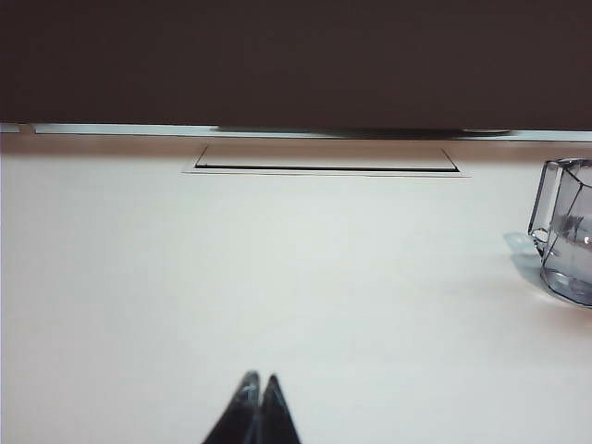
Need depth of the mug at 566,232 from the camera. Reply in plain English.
34.0 cm from the camera.
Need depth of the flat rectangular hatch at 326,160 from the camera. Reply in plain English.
63.5 cm from the camera.
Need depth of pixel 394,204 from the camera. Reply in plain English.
50.8 cm from the camera.
